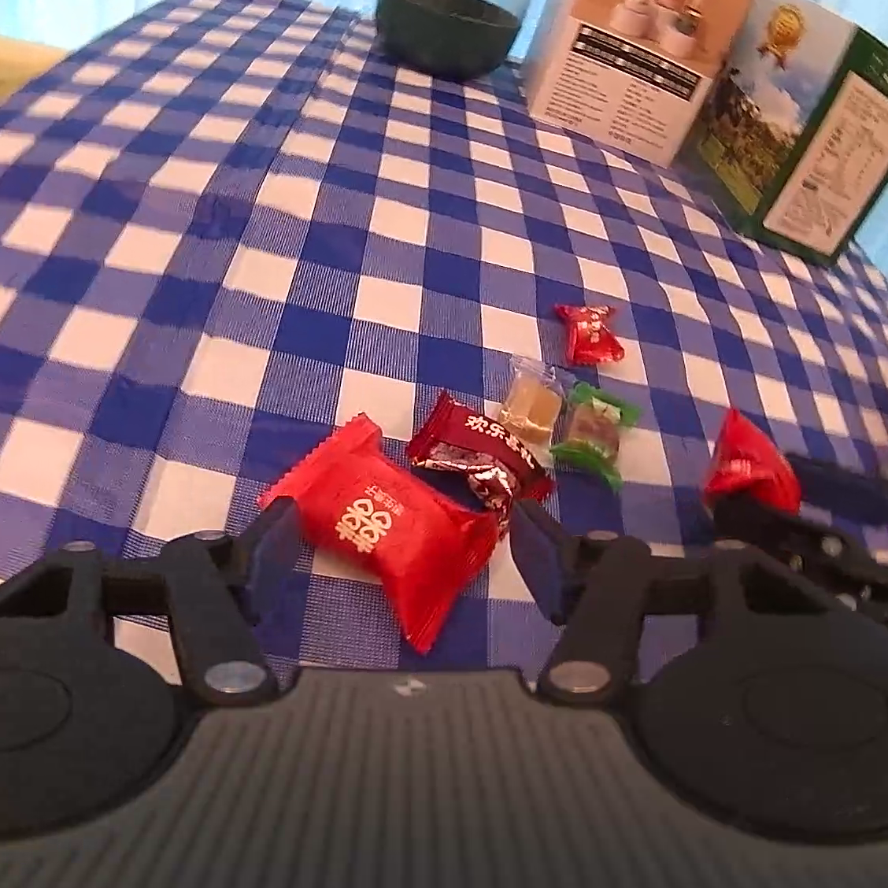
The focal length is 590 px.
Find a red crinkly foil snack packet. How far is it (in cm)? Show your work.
Position in the image: (364, 508)
Edge pixels: (312, 450), (462, 588)
Apparent span = √((462 - 312)² + (588 - 450)²) = 204 px
Actual span ≈ 6.1 cm
Distance = focal length × actual span / apparent span = 590 × 6.1 / 204 = 17.6 cm
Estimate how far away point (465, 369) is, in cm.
23.4
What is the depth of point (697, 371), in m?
0.274
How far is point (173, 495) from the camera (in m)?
0.168
